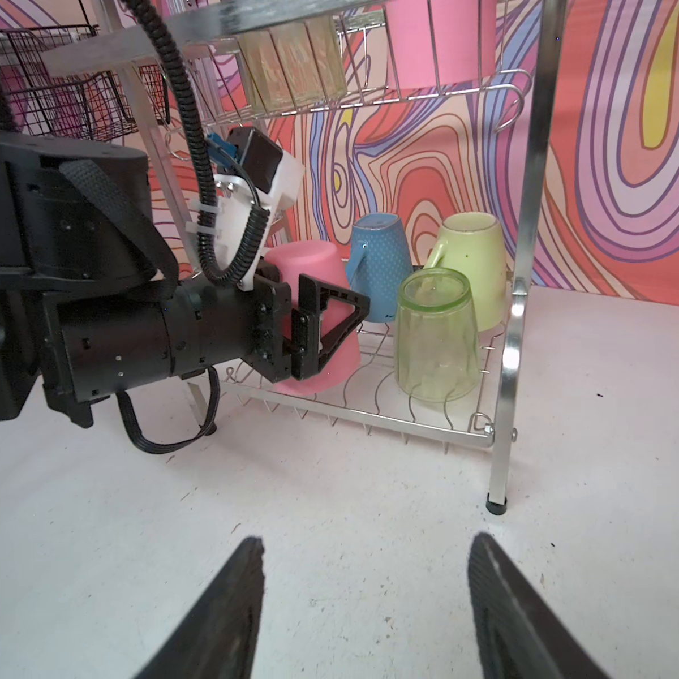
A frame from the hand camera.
Q: A graduated filter darkens the photo progressively toward its top edge. Which of the pink cup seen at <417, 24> or the pale-green mug gets darkened more?
A: the pink cup
Q: A laser rangefinder at the camera fires one pulse that strikes both the pale-green mug and the pink cup. Does the reflection off the pale-green mug come back later?
A: yes
Q: Which of the pink cup or the pale-green mug could the wrist camera touch with a shorter straight move?
A: the pink cup
Q: Does the pale-green mug come before or after the image centre in a left-to-right scan?
A: after
Q: Panning which way, right or left, would carry the dish rack seen at <115, 48> out of view before it ever reaches the centre?
A: right
